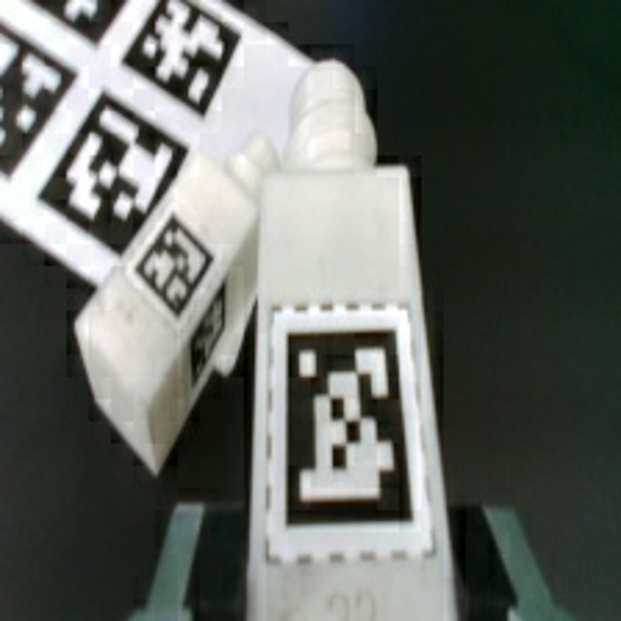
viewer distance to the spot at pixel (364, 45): 10.8 inches
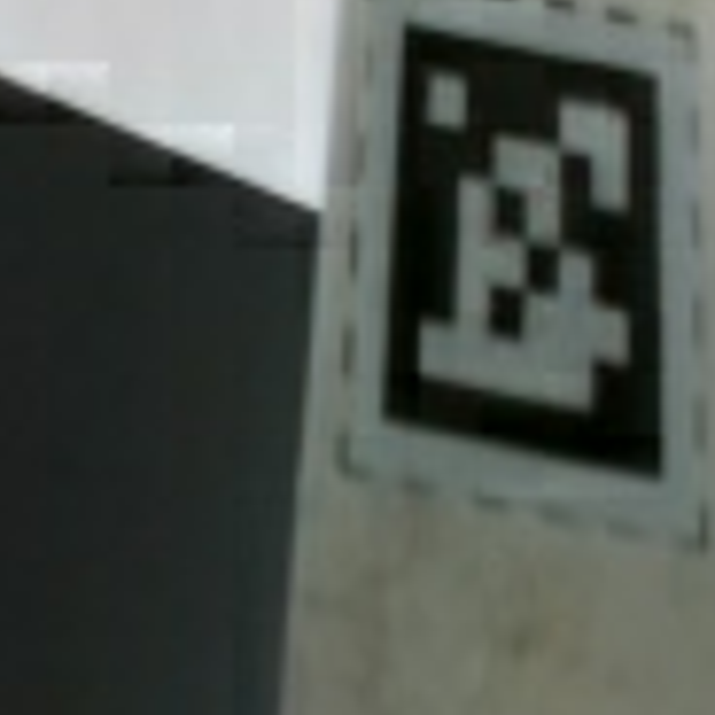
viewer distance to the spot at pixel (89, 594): 9.5 inches
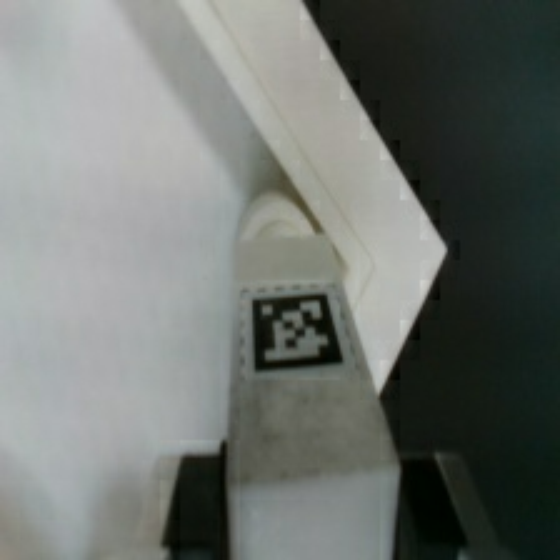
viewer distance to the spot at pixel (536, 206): 7.2 inches
